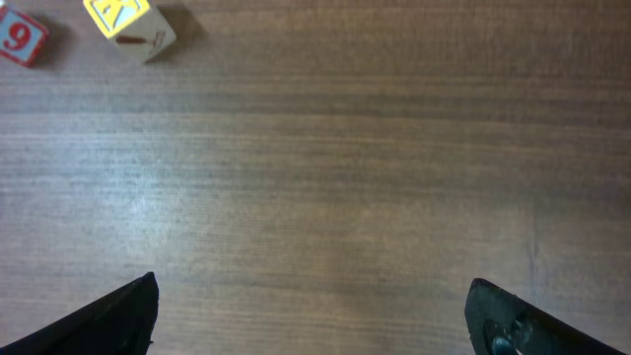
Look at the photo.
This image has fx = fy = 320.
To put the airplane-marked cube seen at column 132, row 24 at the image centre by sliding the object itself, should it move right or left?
Right
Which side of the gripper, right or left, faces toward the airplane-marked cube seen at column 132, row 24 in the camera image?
Left
